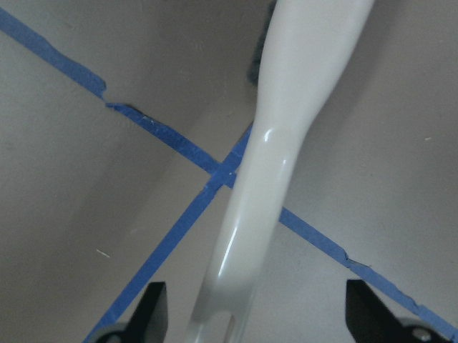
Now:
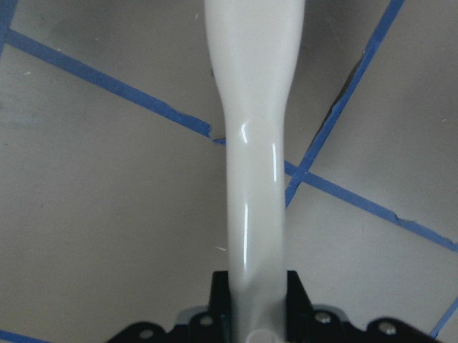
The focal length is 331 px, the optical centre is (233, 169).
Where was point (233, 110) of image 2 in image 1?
moved
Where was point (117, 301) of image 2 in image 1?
out of view
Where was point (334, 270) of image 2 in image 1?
[255, 310]
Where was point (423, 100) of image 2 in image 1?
[403, 106]
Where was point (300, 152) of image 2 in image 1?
[227, 144]
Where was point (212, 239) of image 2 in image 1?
[94, 238]
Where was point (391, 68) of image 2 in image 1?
[365, 53]
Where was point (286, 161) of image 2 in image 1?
[208, 153]
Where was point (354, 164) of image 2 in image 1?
[298, 175]
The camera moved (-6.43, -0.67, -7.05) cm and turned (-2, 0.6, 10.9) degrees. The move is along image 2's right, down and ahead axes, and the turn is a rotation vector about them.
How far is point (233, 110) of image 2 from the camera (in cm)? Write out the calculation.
In image 1: it moved, so can't triangulate
Estimated depth ~ 12.6 cm
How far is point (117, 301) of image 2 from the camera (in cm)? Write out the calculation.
In image 1: out of view, so can't triangulate
Estimated depth ~ 29.1 cm
